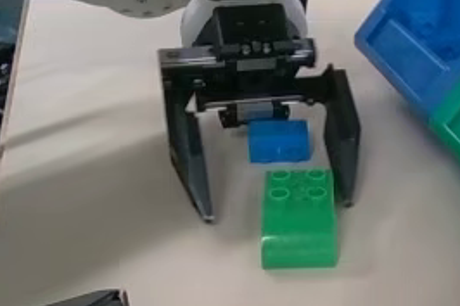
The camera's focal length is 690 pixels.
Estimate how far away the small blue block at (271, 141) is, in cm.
35.1
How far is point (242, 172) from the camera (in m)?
0.346
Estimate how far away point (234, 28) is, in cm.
32.8
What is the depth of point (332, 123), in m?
0.333
